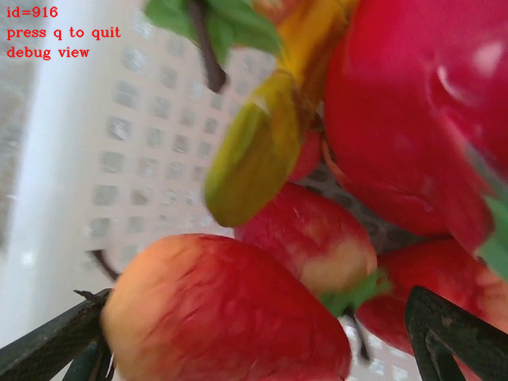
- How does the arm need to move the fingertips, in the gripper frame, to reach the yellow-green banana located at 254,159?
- Left 3mm, then up 44mm, then forward 8mm
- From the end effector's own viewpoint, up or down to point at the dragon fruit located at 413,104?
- Up
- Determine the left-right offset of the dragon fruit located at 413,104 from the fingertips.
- Right 24mm
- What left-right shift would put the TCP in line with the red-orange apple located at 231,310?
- Left 8mm
